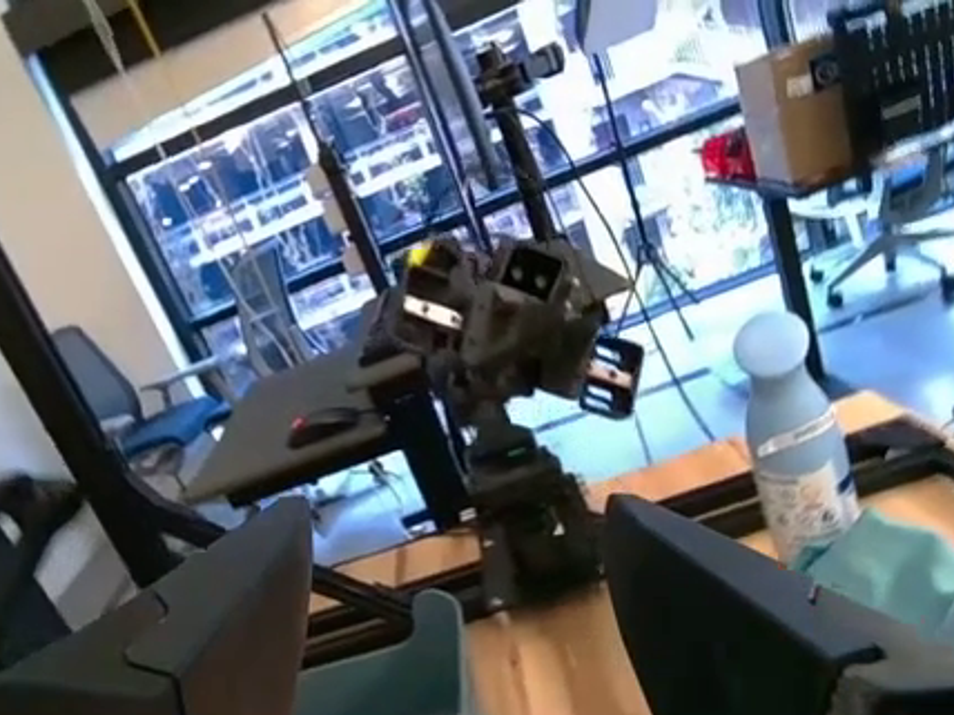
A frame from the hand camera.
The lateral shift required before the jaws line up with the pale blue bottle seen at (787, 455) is 10in to the right.
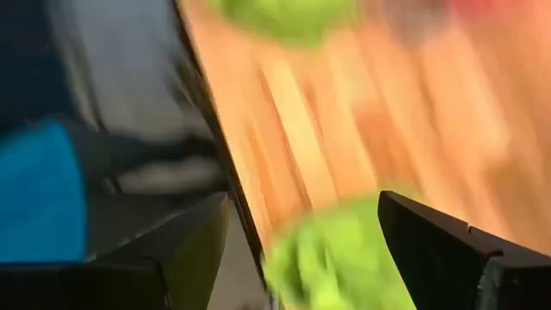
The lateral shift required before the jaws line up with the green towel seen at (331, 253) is 2in to the right.
